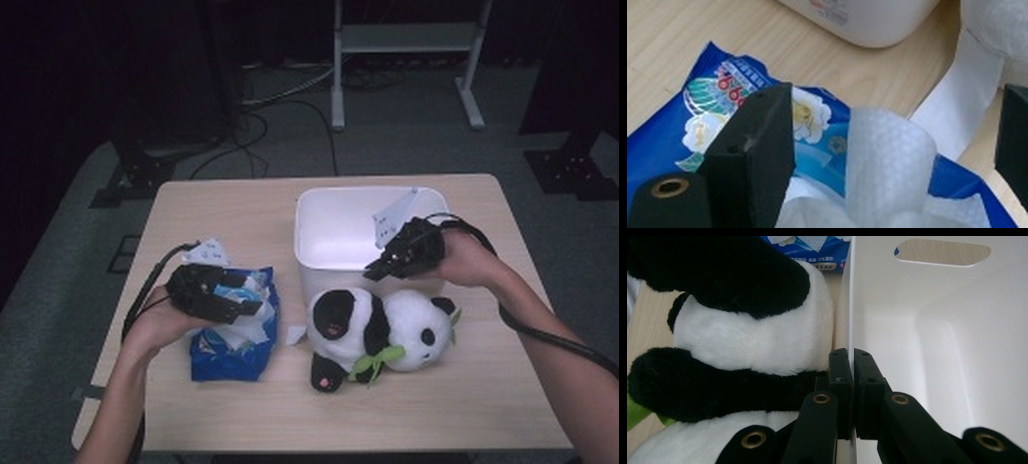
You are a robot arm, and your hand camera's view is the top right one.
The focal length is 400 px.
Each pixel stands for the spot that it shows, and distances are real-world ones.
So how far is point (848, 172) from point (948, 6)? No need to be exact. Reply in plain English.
Best guess: 17 centimetres.

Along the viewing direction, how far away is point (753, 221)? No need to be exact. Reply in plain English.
Depth: 8 centimetres.

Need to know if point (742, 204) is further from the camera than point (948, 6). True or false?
False.

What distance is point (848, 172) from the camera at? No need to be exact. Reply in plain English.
I'd say 14 centimetres.

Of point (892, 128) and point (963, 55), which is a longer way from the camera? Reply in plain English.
Point (963, 55) is farther.

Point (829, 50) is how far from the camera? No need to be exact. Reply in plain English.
The depth is 25 centimetres.

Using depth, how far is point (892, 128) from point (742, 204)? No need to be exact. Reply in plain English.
Straight line: 7 centimetres.

